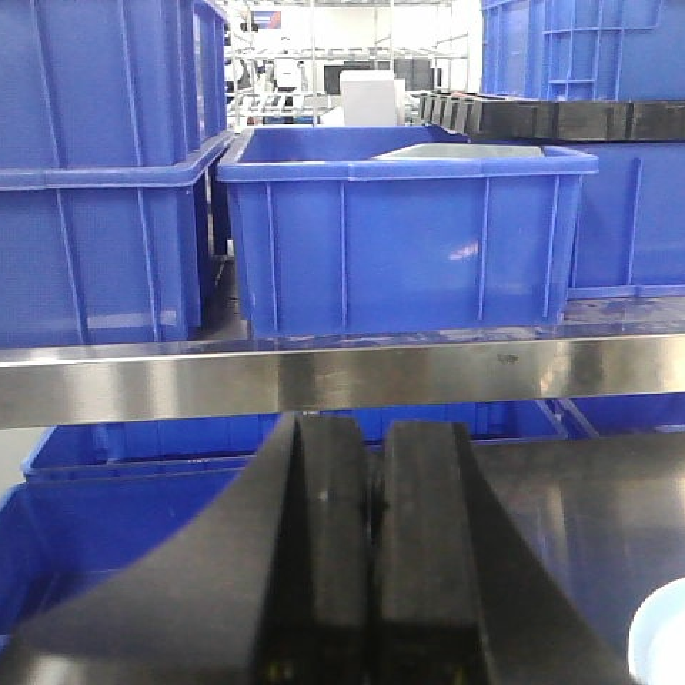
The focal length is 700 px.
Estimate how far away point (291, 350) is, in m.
0.625
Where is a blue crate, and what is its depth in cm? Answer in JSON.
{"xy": [357, 243], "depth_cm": 64.1}
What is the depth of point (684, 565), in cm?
49.8
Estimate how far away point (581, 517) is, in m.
0.551
